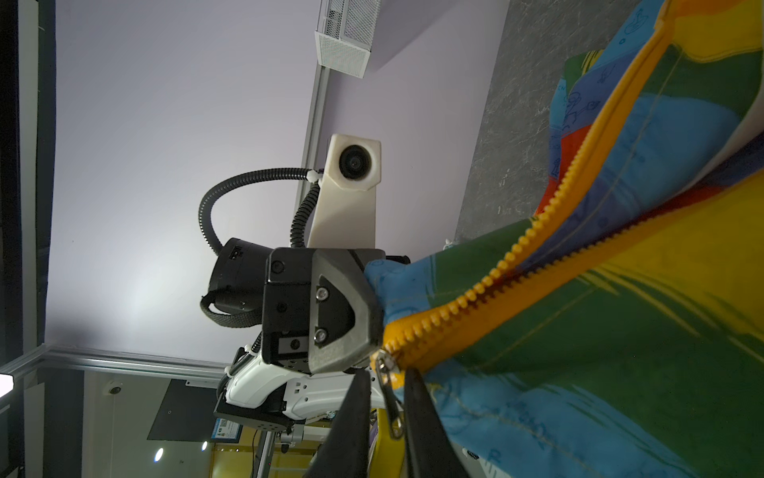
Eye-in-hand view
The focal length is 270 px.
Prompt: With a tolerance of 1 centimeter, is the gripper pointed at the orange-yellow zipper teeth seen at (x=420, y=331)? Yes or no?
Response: no

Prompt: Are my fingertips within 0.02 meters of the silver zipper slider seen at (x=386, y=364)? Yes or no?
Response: yes

